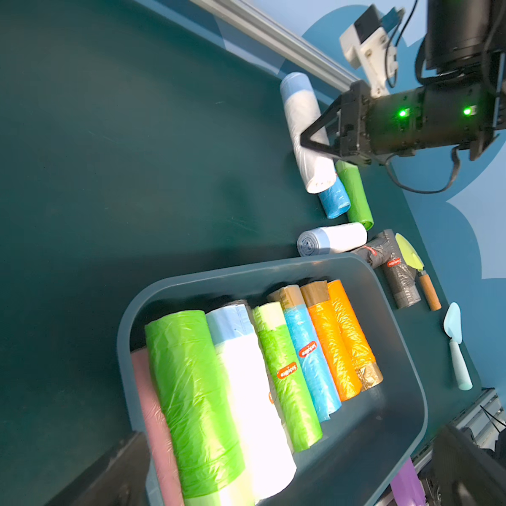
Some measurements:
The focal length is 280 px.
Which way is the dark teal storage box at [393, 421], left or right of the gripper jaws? right
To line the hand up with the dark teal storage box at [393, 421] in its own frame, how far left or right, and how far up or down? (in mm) 145 millimeters right / 260 millimeters down
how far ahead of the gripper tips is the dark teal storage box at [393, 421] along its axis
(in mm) 202 millimeters
